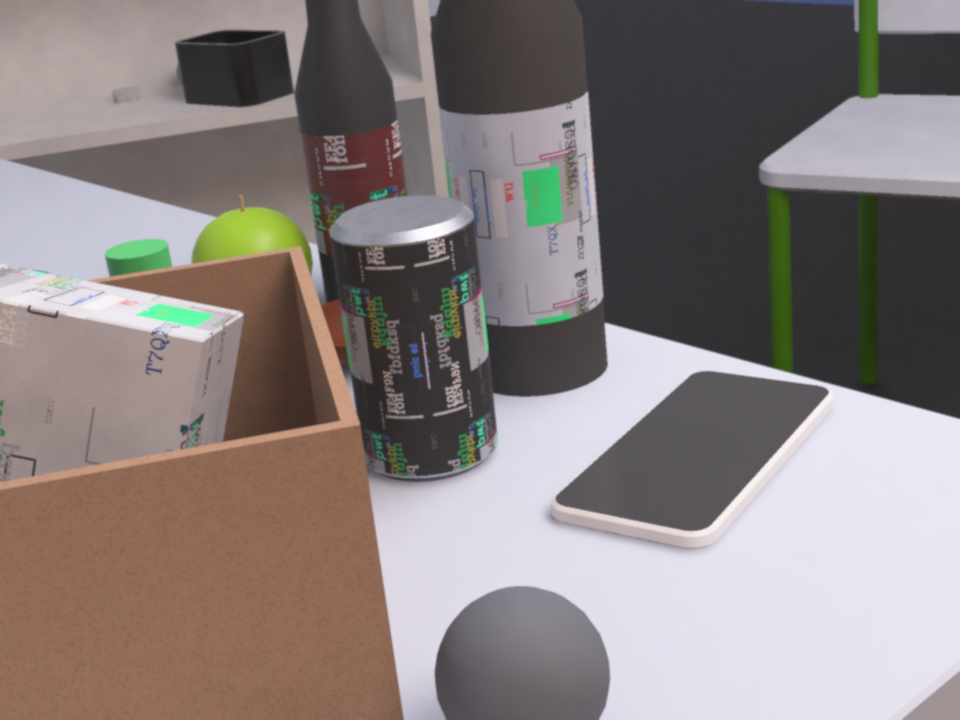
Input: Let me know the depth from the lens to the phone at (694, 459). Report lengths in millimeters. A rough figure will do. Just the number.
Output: 639
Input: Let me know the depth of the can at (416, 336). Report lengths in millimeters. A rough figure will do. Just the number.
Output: 633
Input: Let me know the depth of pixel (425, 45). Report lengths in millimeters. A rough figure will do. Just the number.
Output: 1737
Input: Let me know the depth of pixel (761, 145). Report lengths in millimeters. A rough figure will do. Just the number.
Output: 3707
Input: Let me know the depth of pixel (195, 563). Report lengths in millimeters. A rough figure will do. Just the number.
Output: 443
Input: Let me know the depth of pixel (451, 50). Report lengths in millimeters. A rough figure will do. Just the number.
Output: 686
